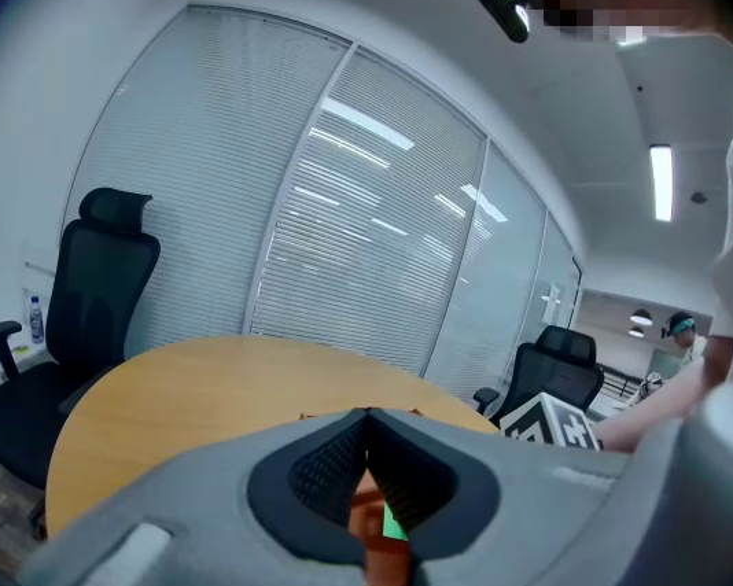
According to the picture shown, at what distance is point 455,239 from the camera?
4.133 feet

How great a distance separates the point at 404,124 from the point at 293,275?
3.456 ft

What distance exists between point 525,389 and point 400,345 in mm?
812

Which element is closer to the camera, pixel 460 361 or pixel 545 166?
pixel 460 361

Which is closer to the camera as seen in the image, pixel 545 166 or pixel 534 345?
pixel 534 345

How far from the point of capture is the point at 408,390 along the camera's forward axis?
2.214ft

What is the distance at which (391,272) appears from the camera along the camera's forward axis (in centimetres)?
111.6

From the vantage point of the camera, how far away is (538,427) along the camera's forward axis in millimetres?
121

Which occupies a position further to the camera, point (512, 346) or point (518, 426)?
point (512, 346)

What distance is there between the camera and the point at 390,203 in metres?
1.054

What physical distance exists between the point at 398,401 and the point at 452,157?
1.433m

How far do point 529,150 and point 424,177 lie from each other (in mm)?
1503

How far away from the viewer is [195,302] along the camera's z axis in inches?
30.61

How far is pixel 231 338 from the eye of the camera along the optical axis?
0.660 m

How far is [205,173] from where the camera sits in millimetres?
714

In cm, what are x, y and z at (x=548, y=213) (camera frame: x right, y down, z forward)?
(195.9, -90.3, 174.9)

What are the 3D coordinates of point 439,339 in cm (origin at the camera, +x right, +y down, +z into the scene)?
(49.5, 31.2, 132.3)

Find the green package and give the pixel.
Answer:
[390,526]
